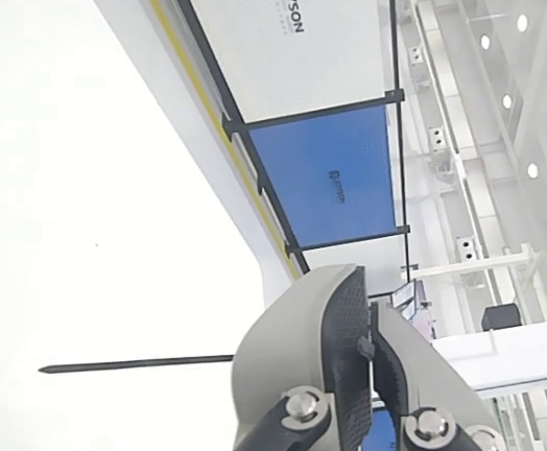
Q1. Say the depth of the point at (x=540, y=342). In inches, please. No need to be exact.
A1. About 118 inches

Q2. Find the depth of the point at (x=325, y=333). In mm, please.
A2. About 100 millimetres

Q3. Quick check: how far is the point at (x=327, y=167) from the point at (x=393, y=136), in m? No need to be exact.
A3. About 0.37 metres

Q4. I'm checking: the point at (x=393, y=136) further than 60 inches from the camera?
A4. Yes

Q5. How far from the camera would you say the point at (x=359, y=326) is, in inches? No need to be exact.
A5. About 5 inches

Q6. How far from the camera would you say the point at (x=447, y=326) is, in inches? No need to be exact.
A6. About 178 inches

